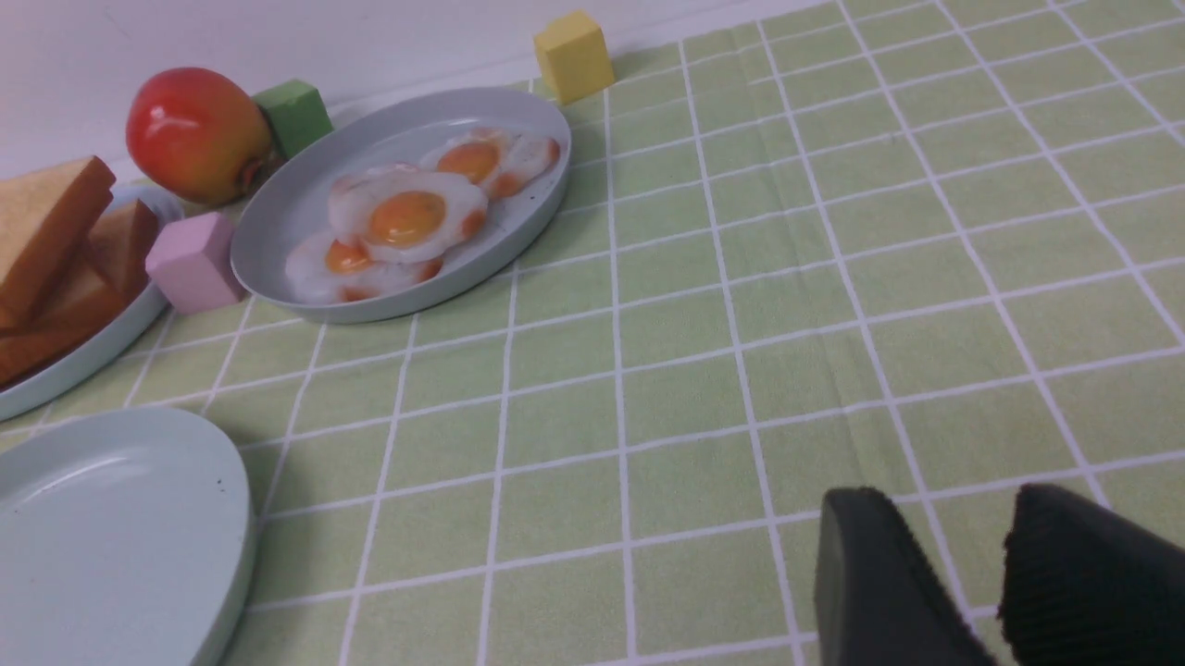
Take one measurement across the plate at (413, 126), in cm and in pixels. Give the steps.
Real span ≈ 18.4 cm
Edge pixels: (242, 282), (571, 133)
Span in the image = √((571 − 242)² + (282 − 133)²) = 361 px
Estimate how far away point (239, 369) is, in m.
0.401
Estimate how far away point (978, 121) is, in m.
0.387
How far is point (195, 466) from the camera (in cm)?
35.0
